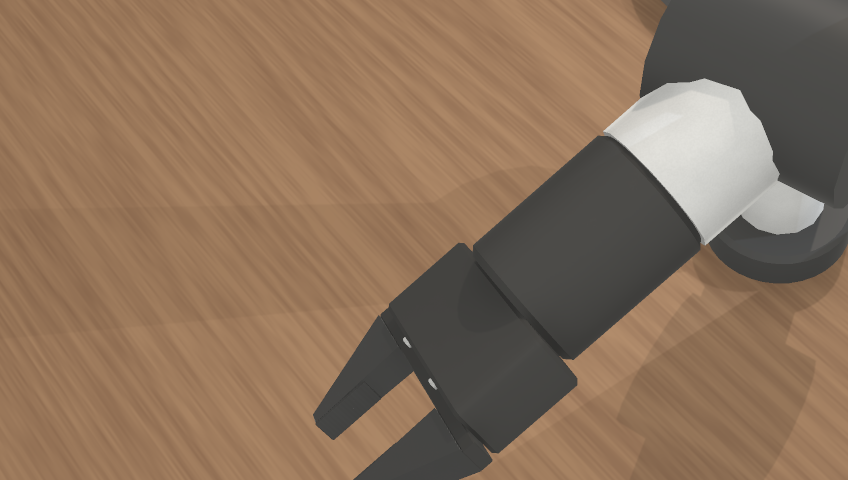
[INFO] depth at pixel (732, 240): 90.8 centimetres
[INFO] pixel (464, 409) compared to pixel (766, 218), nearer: Pixel (464, 409)
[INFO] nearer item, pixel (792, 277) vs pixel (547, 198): Pixel (547, 198)
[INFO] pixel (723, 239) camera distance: 91.3 centimetres
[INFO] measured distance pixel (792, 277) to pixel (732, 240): 5.0 centimetres
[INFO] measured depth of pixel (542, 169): 100.7 centimetres
